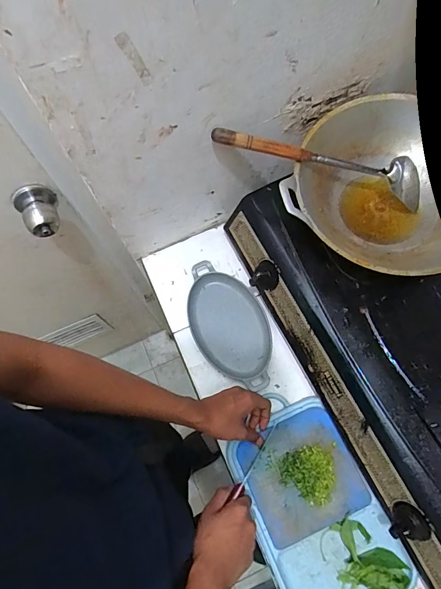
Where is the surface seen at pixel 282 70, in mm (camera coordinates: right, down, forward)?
(82, -294, 488)

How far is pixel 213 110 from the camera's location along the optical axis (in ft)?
1.634

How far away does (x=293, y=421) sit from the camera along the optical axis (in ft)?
2.058

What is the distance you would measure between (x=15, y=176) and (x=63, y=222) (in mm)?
143

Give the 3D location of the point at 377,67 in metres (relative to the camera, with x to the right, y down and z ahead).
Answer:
(0.237, -0.343, 0.561)

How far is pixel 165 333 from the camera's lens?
1.500 m

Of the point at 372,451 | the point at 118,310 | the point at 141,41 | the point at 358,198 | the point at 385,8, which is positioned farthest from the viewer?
the point at 118,310

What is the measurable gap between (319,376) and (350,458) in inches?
5.45

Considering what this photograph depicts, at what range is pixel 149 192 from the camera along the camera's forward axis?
58.9 centimetres

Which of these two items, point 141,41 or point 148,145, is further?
point 148,145

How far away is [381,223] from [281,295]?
19.9 cm

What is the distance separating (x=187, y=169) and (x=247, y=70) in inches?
6.62

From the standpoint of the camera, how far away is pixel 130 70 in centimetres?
40.0

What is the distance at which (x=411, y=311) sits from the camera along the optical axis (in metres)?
0.571

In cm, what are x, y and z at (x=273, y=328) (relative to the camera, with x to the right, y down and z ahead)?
(9.9, 6.4, 69.6)

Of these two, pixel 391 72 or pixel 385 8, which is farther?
pixel 391 72

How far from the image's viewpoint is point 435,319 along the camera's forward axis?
1.851ft

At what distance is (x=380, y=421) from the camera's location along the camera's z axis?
1.778 ft

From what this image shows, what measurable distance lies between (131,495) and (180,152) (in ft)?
1.456

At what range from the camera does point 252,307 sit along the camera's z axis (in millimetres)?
709

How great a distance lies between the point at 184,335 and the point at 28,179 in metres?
0.366

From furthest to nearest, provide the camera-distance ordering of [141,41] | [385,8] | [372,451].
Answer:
[372,451], [385,8], [141,41]

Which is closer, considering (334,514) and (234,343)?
(334,514)
